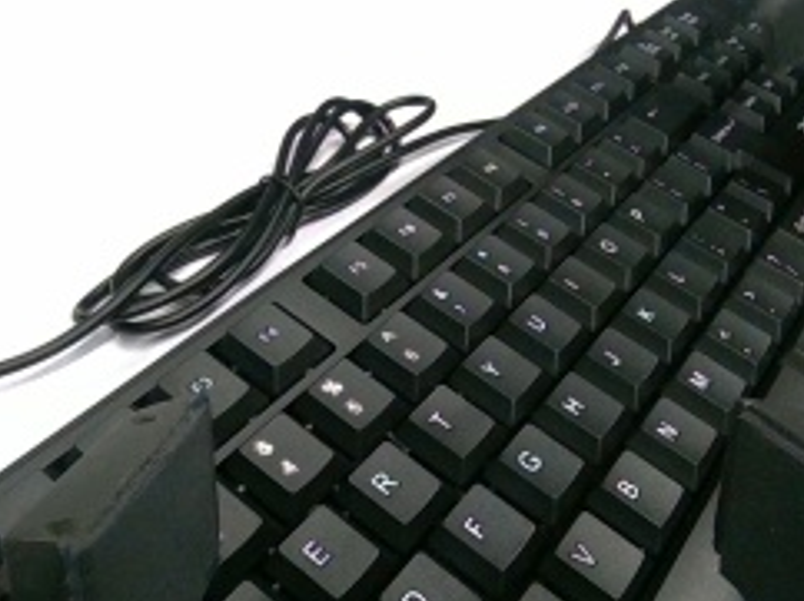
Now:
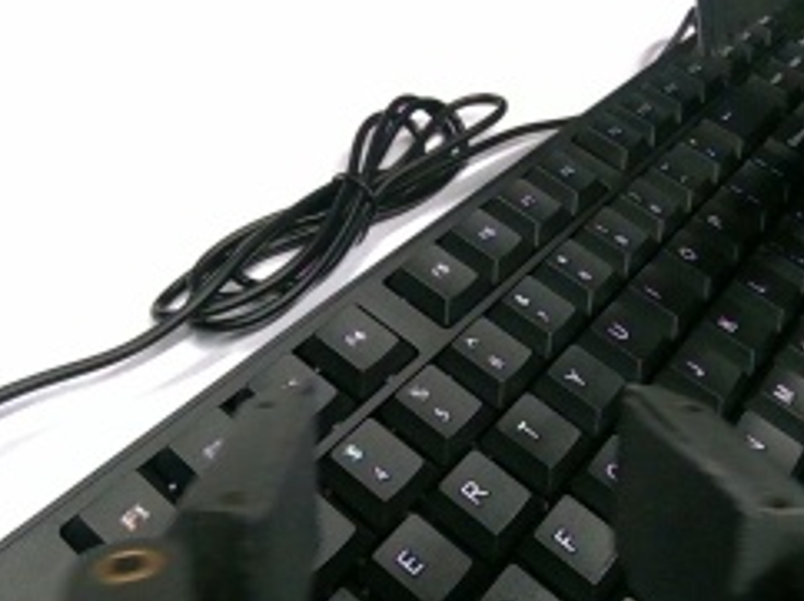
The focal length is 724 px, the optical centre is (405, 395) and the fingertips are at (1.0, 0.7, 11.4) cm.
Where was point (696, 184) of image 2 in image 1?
[619, 179]
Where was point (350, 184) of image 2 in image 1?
[276, 186]
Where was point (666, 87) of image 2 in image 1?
[593, 87]
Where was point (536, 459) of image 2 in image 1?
[448, 449]
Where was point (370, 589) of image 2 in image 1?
[276, 580]
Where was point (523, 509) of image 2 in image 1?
[433, 499]
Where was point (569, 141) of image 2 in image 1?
[495, 139]
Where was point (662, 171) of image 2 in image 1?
[586, 167]
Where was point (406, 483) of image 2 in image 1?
[315, 475]
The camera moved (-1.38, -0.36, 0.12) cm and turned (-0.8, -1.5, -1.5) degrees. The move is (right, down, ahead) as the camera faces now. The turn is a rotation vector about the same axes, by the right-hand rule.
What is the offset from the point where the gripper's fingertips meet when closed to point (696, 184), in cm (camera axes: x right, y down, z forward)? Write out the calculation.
In image 1: (619, 179)
Lens distortion: small
With the camera's turn undone = (619, 179) rotated by (0.8, 1.5, 1.5) degrees = (647, 172)
Shift in x = 647 - 696 = -49 px
Pixels from centre = 647 - 405 = 242 px
Depth = (focal length · move right - pixels from centre · move ahead) / shift = (724 · (-1.38) - 242 · 0.12) / (-49) = (-999.12 - 29.04) / (-49) = -1028.16 / (-49) = 21.0 cm
Right of the camera = (x - centre x) · depth / focal length = (696 - 405) · 21.0 / 724 = 8.4 cm
Down from the camera = (y - centre y) · depth / focal length = (184 - 395) · 21.0 / 724 = -6.1 cm
Offset = (right, down, depth) - fingertips = (8.4, -6.1, 21.0) - (1.0, 0.7, 11.4) = (7.4, -6.8, 9.6) cm
Is that point where the fingertips would close? no
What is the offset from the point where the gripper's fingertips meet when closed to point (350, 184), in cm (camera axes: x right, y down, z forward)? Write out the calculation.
In image 1: (276, 186)
Lens distortion: small
With the camera's turn undone = (276, 186) rotated by (0.8, 1.5, 1.5) degrees = (301, 173)
Shift in x = 301 - 350 = -49 px
Pixels from centre = 301 - 405 = -104 px
Depth = (focal length · move right - pixels from centre · move ahead) / shift = (724 · (-1.38) - (-104) · 0.12) / (-49) = (-999.12 - (-12.48)) / (-49) = -986.64 / (-49) = 20.1 cm
Right of the camera = (x - centre x) · depth / focal length = (350 - 405) · 20.1 / 724 = -1.5 cm
Down from the camera = (y - centre y) · depth / focal length = (184 - 395) · 20.1 / 724 = -5.9 cm
Offset = (right, down, depth) - fingertips = (-1.5, -5.9, 20.1) - (1.0, 0.7, 11.4) = (-2.5, -6.6, 8.7) cm
Is that point where the fingertips would close? no
